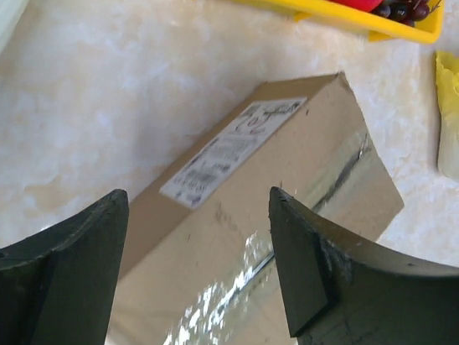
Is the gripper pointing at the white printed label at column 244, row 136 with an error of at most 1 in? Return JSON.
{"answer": false}
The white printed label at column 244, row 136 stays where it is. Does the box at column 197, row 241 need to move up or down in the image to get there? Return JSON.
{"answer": "up"}
